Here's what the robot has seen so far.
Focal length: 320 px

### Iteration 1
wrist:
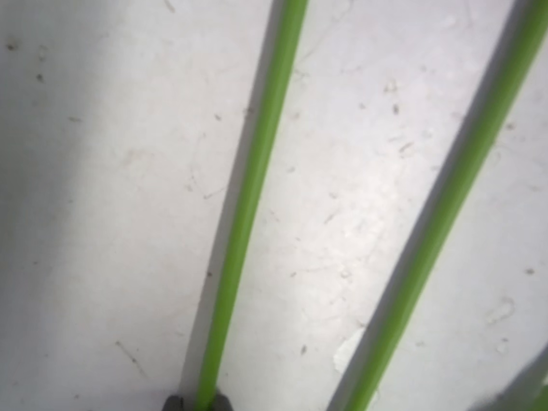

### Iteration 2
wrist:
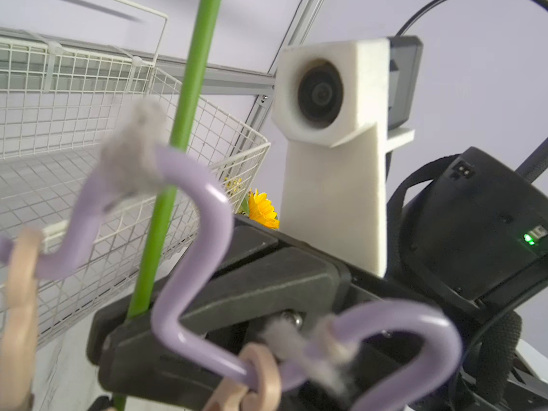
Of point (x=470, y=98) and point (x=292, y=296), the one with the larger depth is point (x=470, y=98).
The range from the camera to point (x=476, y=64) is 645 millimetres.
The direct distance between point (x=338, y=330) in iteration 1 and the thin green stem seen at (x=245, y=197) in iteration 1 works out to 43 millimetres.
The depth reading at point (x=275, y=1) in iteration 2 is 573 millimetres.
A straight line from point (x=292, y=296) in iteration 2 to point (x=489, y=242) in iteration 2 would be 113 millimetres long.
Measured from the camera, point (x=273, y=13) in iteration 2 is 592 millimetres away.
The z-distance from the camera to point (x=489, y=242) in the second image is 176 millimetres.
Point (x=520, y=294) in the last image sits 189 millimetres from the camera.
